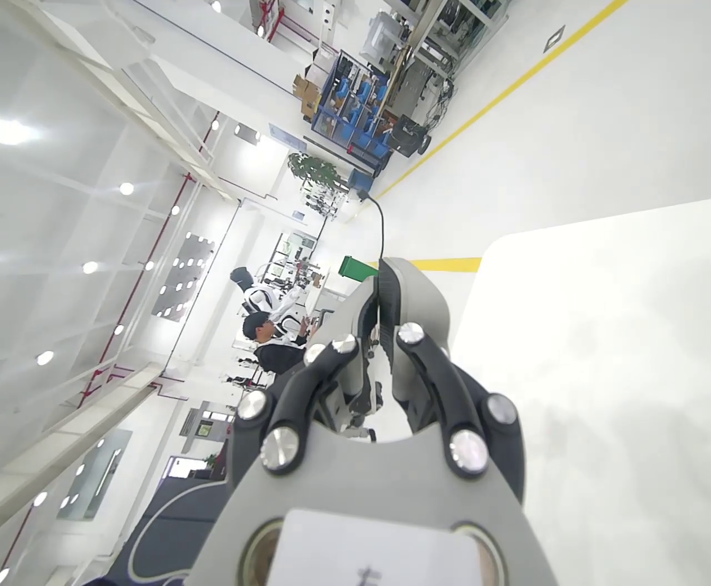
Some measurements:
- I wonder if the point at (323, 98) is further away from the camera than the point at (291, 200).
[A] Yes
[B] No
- [B] No
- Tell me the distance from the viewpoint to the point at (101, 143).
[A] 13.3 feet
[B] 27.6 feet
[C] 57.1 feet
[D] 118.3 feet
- [A] 13.3 feet
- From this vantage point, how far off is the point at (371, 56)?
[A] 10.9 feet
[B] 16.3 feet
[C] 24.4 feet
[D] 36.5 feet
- [A] 10.9 feet
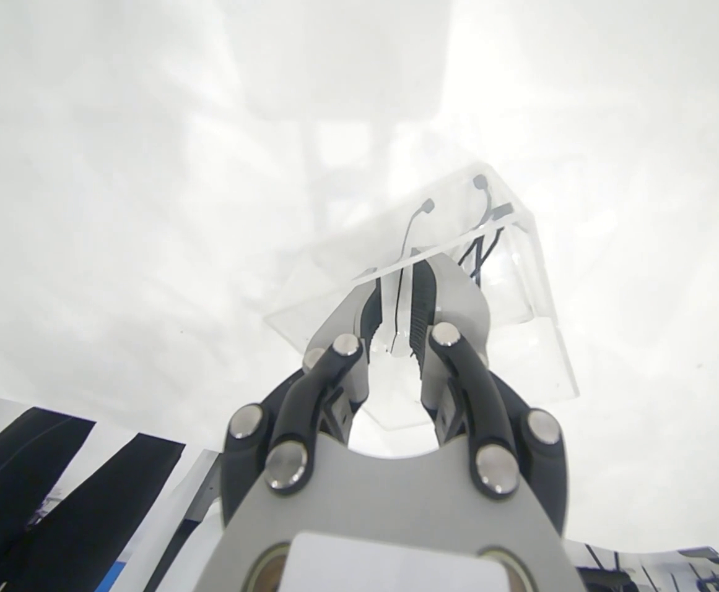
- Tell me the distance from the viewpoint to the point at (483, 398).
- 0.2 feet
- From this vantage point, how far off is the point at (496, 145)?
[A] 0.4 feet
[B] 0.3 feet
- [B] 0.3 feet
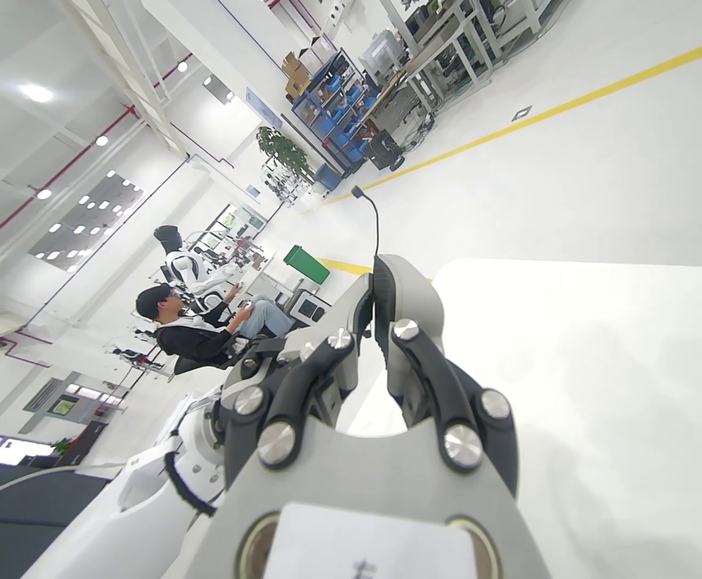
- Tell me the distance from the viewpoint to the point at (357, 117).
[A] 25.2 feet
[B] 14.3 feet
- [B] 14.3 feet
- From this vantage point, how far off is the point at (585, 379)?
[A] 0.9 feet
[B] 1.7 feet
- [A] 0.9 feet
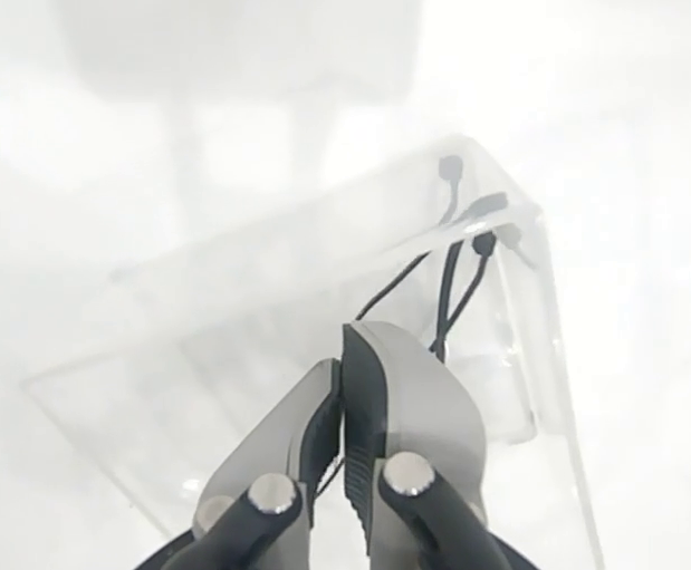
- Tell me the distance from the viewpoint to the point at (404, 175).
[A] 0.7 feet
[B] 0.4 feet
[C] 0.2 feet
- [B] 0.4 feet
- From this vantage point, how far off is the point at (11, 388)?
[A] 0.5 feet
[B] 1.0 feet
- [A] 0.5 feet
